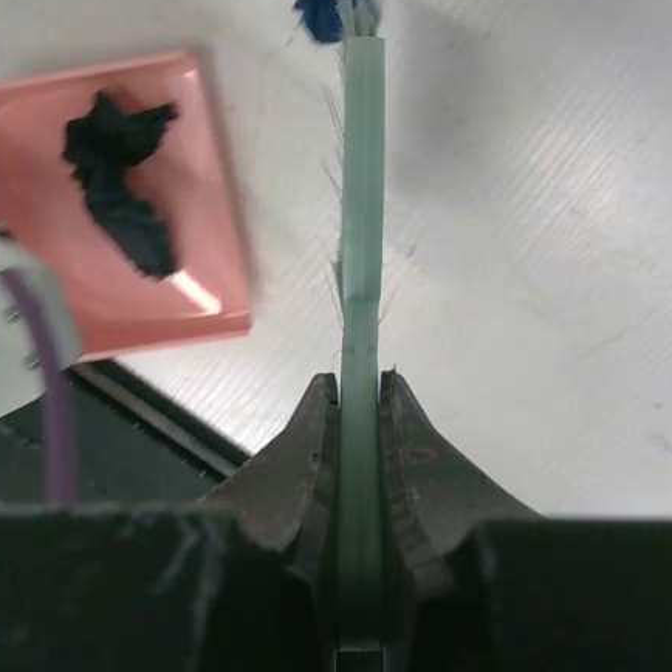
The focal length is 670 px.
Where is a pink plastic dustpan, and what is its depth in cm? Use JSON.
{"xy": [3, 172], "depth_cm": 36.7}
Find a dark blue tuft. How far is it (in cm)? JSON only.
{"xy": [315, 5], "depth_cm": 31.0}
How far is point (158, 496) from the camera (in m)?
0.443
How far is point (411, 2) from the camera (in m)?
0.301
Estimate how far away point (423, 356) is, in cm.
36.8
